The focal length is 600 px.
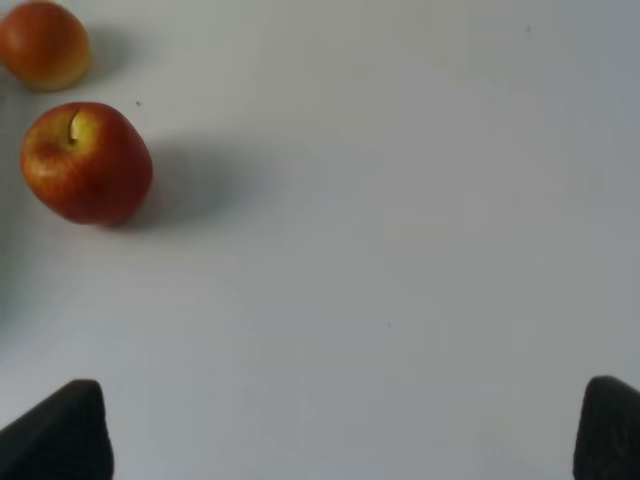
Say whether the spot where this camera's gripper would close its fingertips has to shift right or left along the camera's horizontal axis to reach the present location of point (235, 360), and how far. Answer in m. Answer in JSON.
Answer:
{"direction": "left", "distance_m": 0.057}

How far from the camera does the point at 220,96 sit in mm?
479

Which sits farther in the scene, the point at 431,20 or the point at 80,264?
the point at 431,20

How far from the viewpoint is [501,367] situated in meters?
0.373

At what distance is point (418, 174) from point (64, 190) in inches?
9.39

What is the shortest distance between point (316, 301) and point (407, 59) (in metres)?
0.217

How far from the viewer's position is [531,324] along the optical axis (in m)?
0.385

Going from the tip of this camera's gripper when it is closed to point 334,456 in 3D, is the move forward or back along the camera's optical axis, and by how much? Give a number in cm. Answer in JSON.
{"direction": "forward", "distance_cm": 23.7}

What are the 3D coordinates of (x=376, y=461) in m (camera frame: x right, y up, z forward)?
(0.034, -0.127, 0.354)

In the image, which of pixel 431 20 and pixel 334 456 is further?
pixel 431 20

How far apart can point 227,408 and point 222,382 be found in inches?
0.65

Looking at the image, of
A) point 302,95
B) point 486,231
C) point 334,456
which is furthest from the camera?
point 302,95

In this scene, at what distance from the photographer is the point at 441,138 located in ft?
1.476

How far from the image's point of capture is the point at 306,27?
19.86 inches

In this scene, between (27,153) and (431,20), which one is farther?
(431,20)

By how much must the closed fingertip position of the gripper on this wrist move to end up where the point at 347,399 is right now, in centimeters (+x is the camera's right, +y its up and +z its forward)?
(1.3, -6.4, 25.0)

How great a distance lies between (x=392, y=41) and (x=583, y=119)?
0.160m

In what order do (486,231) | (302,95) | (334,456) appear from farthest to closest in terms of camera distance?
(302,95)
(486,231)
(334,456)

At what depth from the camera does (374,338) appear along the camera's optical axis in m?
0.386

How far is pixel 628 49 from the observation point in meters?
0.476

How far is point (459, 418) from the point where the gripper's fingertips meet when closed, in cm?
26.5

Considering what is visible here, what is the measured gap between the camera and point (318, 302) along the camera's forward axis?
39.9 centimetres

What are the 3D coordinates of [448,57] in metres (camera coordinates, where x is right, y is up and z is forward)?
(0.104, 0.148, 0.483)

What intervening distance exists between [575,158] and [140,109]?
1.083 ft

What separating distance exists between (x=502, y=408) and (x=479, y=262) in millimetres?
96

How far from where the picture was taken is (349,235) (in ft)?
1.375

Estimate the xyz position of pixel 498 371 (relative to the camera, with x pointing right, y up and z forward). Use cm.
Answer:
(11.1, -7.8, 37.2)
